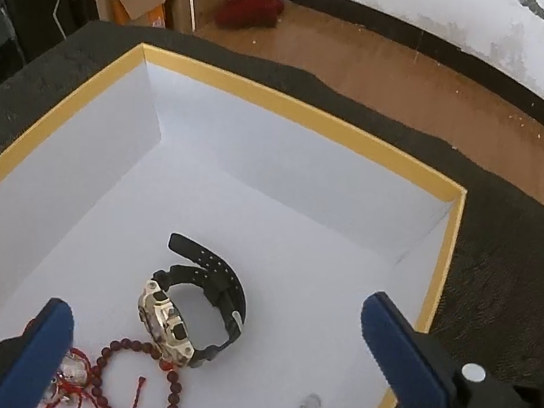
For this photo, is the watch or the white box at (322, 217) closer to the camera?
the watch
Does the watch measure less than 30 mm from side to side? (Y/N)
N
